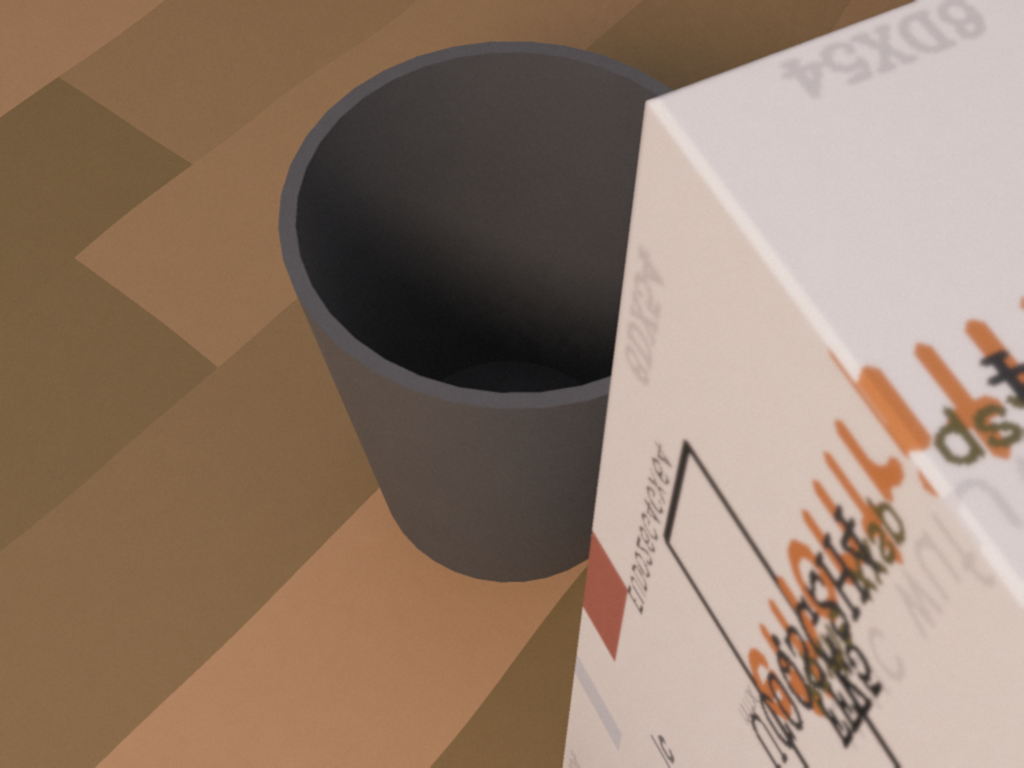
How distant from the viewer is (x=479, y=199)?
0.310m

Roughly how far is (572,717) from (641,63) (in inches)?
8.03

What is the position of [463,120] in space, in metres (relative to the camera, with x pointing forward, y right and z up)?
(0.294, -0.010, 0.052)

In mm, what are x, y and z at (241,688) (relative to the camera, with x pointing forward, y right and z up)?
(309, -56, -63)

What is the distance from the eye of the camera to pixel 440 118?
0.291 metres

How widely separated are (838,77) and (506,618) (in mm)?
199

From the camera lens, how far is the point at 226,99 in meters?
0.398

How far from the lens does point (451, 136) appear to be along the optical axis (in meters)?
0.296

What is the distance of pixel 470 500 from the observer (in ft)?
0.918

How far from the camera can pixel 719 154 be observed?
0.436 feet

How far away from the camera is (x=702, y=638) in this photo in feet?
0.598

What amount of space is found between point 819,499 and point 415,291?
0.634 ft

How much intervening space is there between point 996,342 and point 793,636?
0.147 feet

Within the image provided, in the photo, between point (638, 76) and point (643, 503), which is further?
point (638, 76)

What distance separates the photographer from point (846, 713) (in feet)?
0.490

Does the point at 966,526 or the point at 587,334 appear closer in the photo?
the point at 966,526

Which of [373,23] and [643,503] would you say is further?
[373,23]
